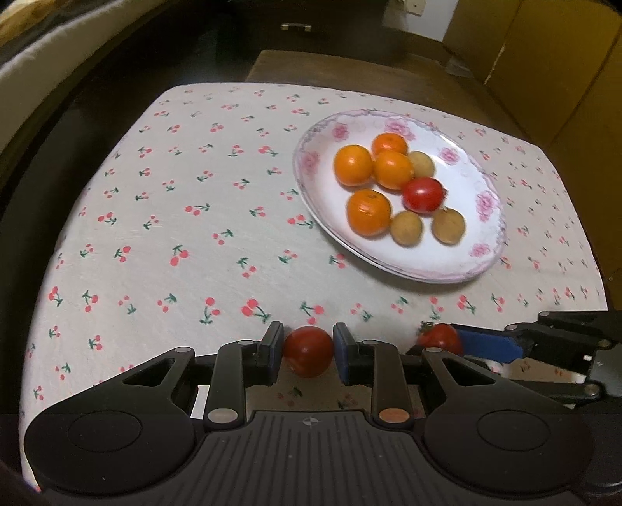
Of pixel x=549, y=372 and pixel x=245, y=42, the one with the larger depth is pixel x=245, y=42.
Pixel x=543, y=268 appears at a camera distance of 23.7 cm.
The distance between the camera and pixel x=538, y=304 comes out to 21.7 cm.
Of pixel x=339, y=121 and pixel x=206, y=367, the more remote from the camera is pixel x=339, y=121.
